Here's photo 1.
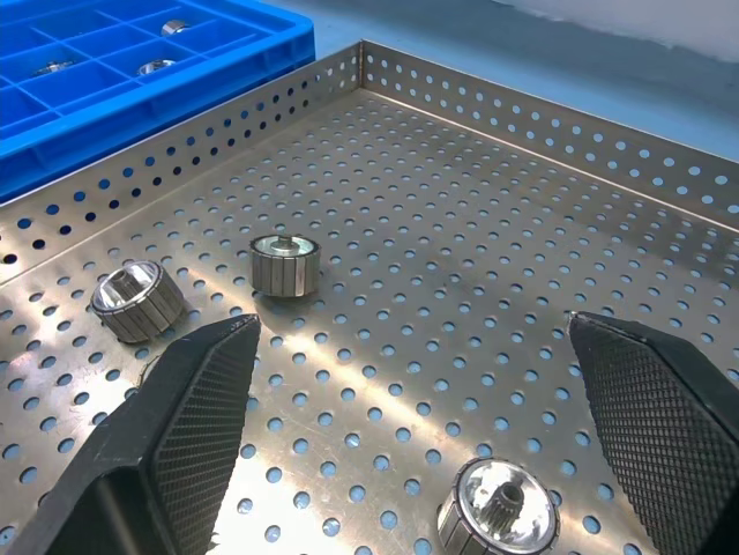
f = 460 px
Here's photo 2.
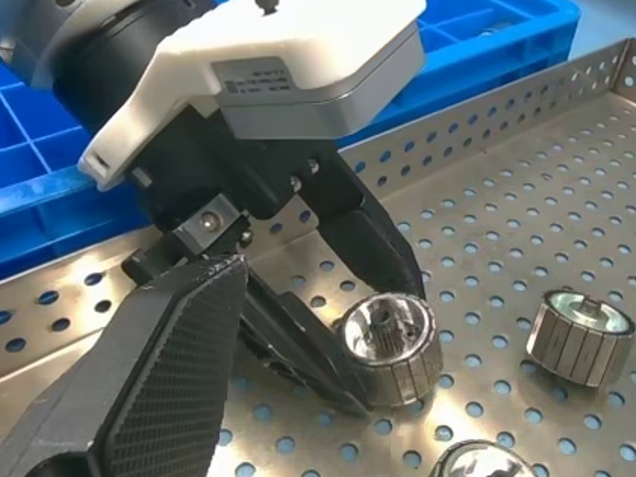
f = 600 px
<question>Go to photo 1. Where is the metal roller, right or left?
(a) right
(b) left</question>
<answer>b</answer>
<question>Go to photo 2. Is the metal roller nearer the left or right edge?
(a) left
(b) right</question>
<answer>b</answer>
